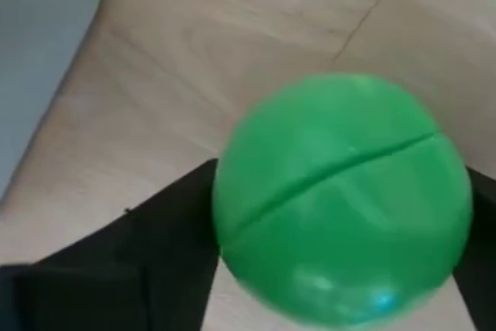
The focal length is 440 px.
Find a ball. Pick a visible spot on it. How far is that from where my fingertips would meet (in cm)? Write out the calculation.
Where the fingertips would meet: at (327, 176), depth ≈ 10.9 cm
Ball: at (235, 220), depth ≈ 7.8 cm
Forward = object depth - fingertip depth = 7.8 - 10.9 = -3.1 cm
Right of the fingertips ≈ -1.9 cm
Down from the fingertips ≈ 0.3 cm
Distance = sqrt(forward^2 + right^2 + down^2) = sqrt((-3.1)^2 + (-1.9)^2 + 0.3^2) = 3.6 cm
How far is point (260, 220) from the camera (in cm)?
7.6
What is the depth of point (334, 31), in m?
0.11
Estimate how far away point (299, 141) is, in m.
0.08
